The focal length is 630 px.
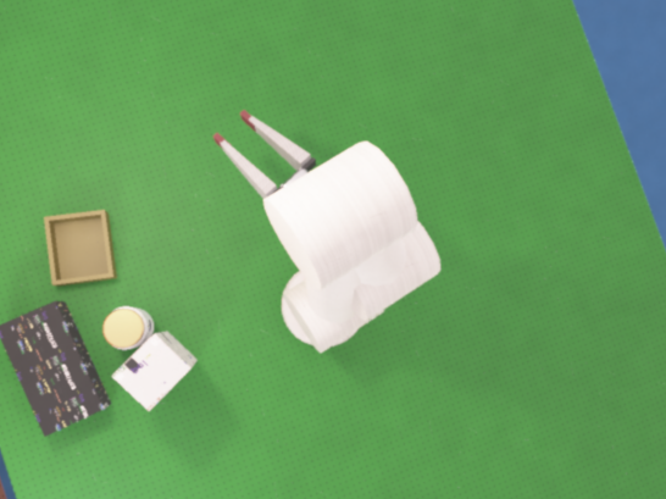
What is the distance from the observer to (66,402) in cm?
91.6

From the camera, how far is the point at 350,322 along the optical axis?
90.4 centimetres

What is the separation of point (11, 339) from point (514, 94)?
92.8 cm

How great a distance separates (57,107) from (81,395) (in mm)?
461

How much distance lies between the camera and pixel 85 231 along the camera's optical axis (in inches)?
39.52

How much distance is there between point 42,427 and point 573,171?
0.98m

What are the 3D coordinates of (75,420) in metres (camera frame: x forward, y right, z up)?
(0.915, -0.377, -0.250)

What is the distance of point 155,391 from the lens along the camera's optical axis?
2.674 ft

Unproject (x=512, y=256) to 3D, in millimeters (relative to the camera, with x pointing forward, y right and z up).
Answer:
(1123, 317, -13)

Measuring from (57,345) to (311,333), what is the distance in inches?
14.82

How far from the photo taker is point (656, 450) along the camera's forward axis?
112.7cm

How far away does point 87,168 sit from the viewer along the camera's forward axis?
1018 mm

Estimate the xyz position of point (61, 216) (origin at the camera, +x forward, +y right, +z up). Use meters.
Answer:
(0.971, -0.418, 0.051)

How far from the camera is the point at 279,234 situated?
645 mm

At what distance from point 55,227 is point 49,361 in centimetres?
21.5

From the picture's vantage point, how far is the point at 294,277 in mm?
1021

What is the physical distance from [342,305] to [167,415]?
1.266ft

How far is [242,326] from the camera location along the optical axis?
40.58 inches
